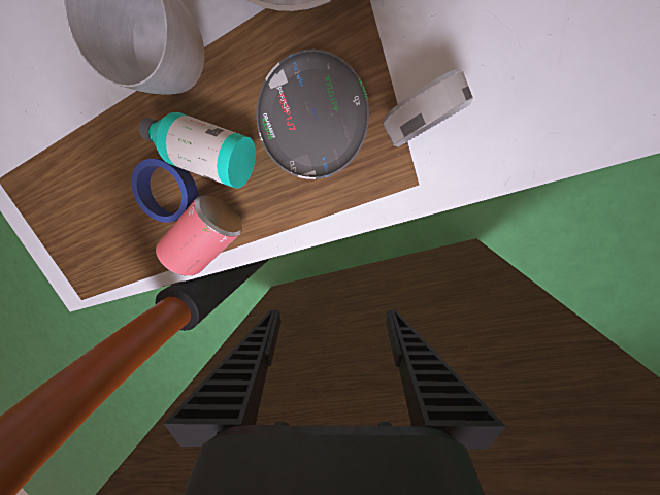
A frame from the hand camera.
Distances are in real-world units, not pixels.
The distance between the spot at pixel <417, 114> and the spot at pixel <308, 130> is 0.15 m.
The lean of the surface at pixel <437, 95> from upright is 82 deg.
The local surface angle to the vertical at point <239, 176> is 0 deg.
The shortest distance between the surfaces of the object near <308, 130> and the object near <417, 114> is 0.02 m.
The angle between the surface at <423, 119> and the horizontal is 17 deg.
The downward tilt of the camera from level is 68 deg.
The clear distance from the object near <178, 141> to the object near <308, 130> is 0.01 m.
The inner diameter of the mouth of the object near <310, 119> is 0.14 m.
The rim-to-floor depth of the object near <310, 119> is 0.01 m.
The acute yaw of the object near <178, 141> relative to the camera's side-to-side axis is 18 deg.
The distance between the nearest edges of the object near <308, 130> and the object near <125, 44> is 0.08 m.
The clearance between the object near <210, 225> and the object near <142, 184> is 0.01 m.
